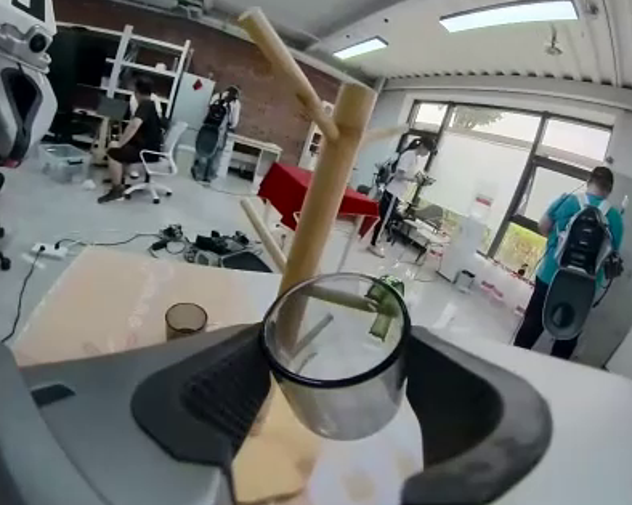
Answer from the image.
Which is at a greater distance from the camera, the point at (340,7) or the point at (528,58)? point at (340,7)
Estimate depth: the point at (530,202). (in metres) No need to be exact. 2.4
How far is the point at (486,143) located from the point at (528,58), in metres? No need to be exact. 1.4
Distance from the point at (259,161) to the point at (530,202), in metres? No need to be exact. 4.4
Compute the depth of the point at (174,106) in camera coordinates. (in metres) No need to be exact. 3.2
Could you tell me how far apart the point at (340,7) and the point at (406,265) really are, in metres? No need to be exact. 3.5
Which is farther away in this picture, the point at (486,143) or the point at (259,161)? point at (259,161)
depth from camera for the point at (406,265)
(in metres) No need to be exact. 2.9
